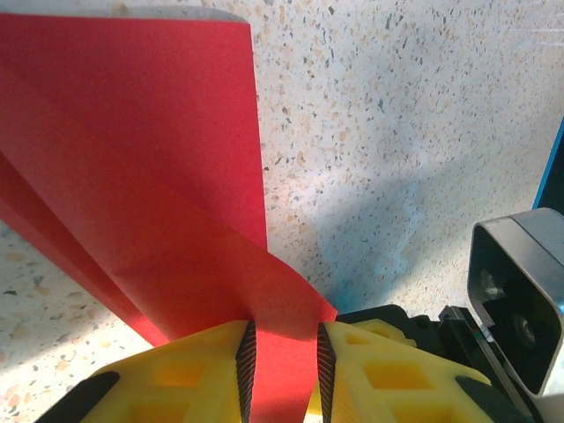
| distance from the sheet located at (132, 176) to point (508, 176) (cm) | 35.3 |
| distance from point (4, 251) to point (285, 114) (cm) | 8.5 |
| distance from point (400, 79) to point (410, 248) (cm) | 11.1 |
